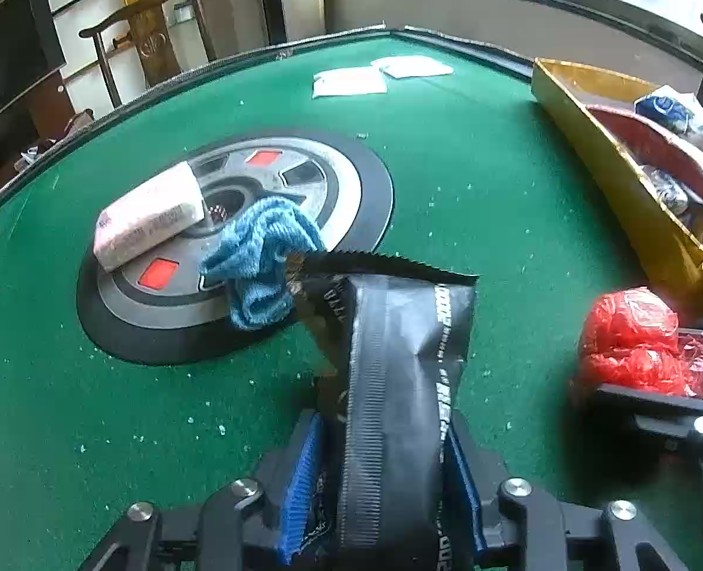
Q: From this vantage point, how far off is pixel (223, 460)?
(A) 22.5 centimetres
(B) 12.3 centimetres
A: B
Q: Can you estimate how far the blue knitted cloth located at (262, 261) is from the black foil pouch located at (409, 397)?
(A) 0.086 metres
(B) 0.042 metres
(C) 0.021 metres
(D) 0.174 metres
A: A
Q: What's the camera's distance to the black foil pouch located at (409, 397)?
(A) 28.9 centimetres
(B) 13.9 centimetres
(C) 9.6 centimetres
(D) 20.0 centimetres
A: C
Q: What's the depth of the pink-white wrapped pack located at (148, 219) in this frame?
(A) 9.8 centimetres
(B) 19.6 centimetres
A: B
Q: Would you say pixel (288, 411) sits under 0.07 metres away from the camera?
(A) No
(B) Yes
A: A
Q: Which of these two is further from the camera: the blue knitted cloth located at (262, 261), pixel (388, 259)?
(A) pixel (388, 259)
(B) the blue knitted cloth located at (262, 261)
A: B
